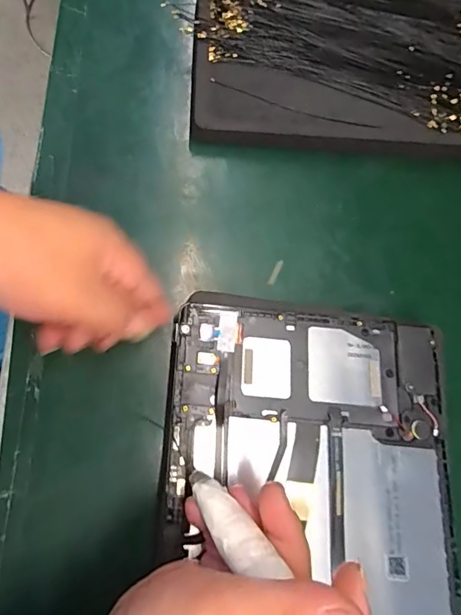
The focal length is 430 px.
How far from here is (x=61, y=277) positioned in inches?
7.68

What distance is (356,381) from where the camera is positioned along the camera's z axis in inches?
10.77

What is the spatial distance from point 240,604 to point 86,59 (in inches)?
13.46

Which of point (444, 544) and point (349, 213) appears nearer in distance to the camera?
point (444, 544)

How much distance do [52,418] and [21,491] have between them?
0.137 feet

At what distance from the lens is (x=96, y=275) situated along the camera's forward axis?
207 mm

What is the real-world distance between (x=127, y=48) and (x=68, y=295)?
22.6 centimetres

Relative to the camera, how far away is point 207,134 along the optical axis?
29.2cm

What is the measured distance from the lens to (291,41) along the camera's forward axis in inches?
12.23

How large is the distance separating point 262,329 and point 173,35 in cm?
23.7

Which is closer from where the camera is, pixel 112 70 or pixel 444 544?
pixel 444 544

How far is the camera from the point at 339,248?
31.5cm

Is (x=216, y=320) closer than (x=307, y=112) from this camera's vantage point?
Yes

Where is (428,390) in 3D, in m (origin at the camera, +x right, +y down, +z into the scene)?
(0.108, 0.042, 0.277)

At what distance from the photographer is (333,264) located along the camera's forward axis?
0.312 m

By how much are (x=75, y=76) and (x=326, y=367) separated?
274 millimetres

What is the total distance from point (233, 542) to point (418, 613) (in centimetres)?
11.5

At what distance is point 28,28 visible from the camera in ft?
3.554

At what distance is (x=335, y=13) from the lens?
31.7 centimetres

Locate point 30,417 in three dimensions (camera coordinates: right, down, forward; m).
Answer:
(-0.123, 0.065, 0.265)

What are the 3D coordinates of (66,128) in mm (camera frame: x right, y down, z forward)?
(-122, -133, 291)
